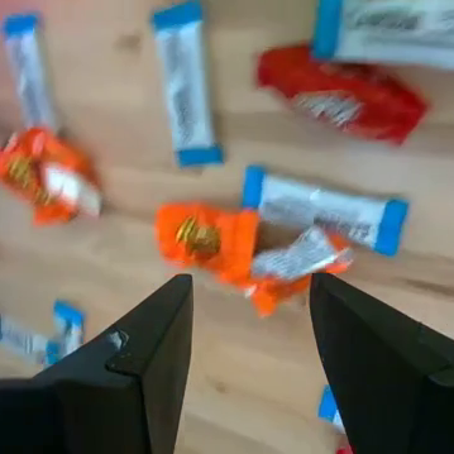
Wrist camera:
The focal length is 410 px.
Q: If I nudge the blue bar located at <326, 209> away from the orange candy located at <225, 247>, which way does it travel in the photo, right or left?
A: Right.
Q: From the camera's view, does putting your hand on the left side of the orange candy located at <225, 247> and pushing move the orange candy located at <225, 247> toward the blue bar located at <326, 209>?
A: Yes.
